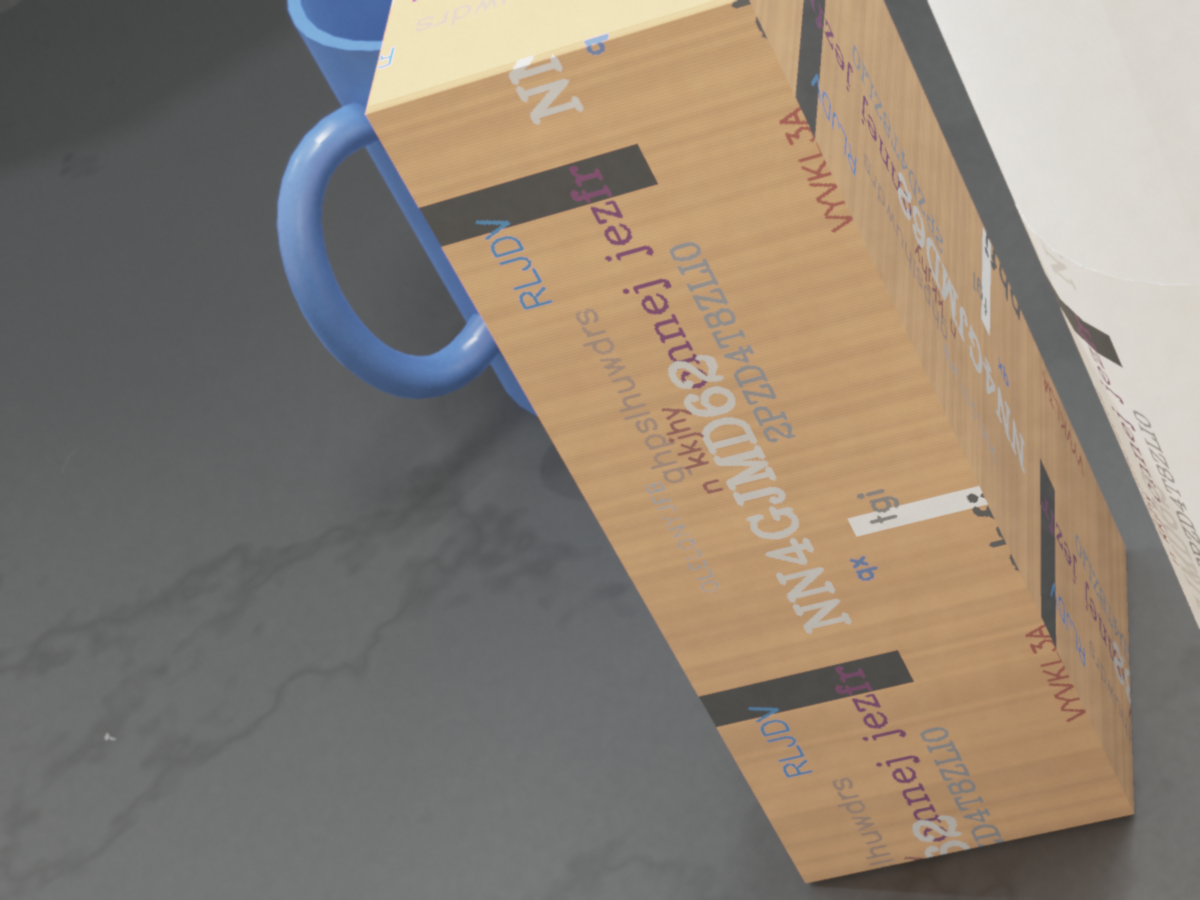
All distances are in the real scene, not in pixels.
### How far are the spot at pixel (431, 385) and the spot at pixel (771, 730) from each other? Reply in plain English.
distance from the spot at pixel (431, 385) to the spot at pixel (771, 730) is roughly 7.1 inches

### From the spot at pixel (1036, 26), how far is the spot at pixel (714, 22)? Reply in plain English.
Going straight from the spot at pixel (1036, 26) to the spot at pixel (714, 22) covers 2.7 inches.

### If I'm looking through this camera, how far away is the spot at pixel (771, 730)? Reply in plain English.
The image puts the spot at pixel (771, 730) at a depth of 24.8 inches.

### hey which is further back, the spot at pixel (1036, 26) or the spot at pixel (431, 385)
Reply in plain English.
As for the spot at pixel (1036, 26) and the spot at pixel (431, 385), the farther away is the spot at pixel (431, 385).

### When you look at this picture and think about how far things are from the camera, which would you say is nearer, the spot at pixel (372, 341) or the spot at pixel (61, 388)? Reply in plain English.
Measured from the camera, the closer of the spot at pixel (372, 341) and the spot at pixel (61, 388) is the spot at pixel (372, 341).

### How far away from the viewer does the spot at pixel (1026, 749) sit? Reply in plain English.
The spot at pixel (1026, 749) has a depth from the camera of 24.7 inches.

### Give the depth of the spot at pixel (714, 22) relative to the camera. Reply in plain English.
The spot at pixel (714, 22) appears at a camera distance of 20.7 inches.

### Checking: how far is the spot at pixel (1026, 749) from the spot at pixel (61, 388)? Reply in plain English.
The vector from the spot at pixel (1026, 749) to the spot at pixel (61, 388) has a length of 14.4 inches.

